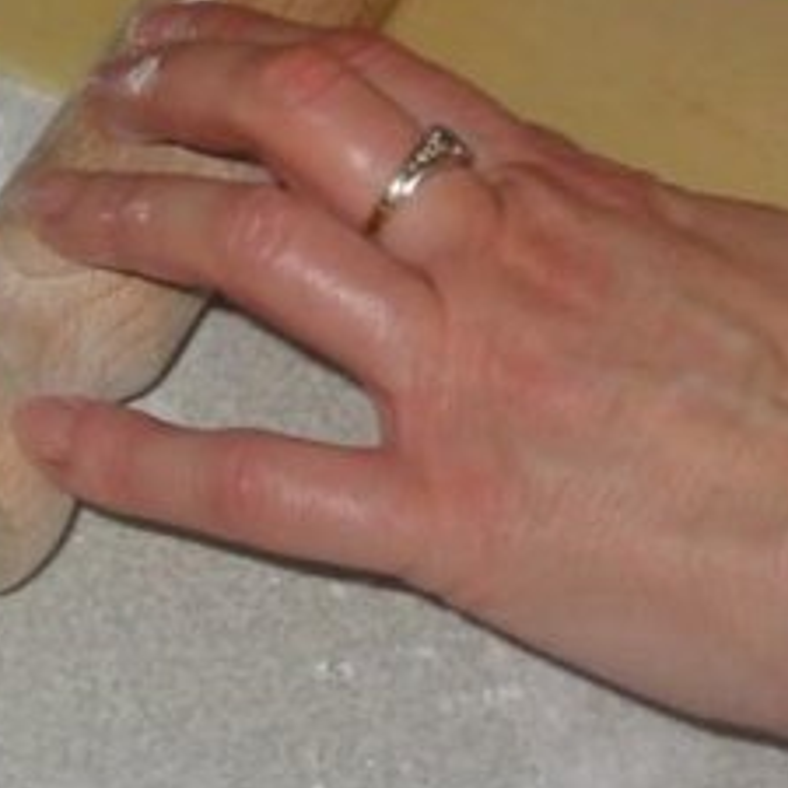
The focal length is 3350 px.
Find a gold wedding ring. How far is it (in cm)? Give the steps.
Position in the image: (418, 173)
Edges: (362, 229), (460, 138)
Apparent size = √((460 − 362)² + (229 − 138)²) = 134 px
Real size ≈ 2.0 cm
Depth = focal length × real size ÷ apparent size = 3350 × 2.0 ÷ 134 = 50.0 cm
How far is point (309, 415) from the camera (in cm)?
57.1
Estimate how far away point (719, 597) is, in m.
0.47
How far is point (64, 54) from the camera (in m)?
0.60
